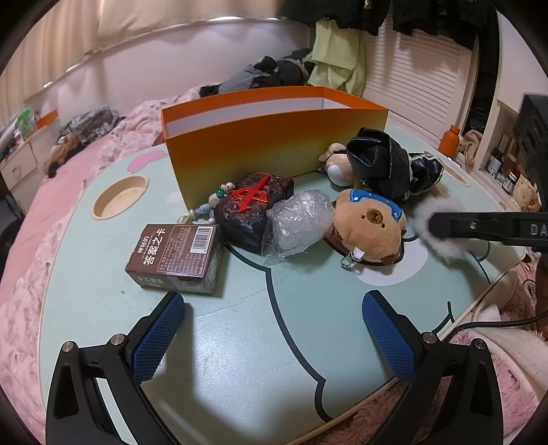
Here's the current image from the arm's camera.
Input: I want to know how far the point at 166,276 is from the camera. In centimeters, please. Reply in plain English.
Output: The point at 166,276 appears at a camera distance of 10 centimeters.
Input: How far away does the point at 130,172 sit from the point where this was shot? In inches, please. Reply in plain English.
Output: From where the picture was taken, the point at 130,172 is about 9 inches away.
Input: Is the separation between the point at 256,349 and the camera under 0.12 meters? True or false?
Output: true
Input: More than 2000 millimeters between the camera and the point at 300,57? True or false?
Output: false
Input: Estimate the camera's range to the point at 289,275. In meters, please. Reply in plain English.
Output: In camera coordinates, the point at 289,275 has a depth of 0.13 meters.
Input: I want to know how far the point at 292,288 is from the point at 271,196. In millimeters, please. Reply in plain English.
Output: Straight-line distance, the point at 292,288 to the point at 271,196: 60 millimeters.
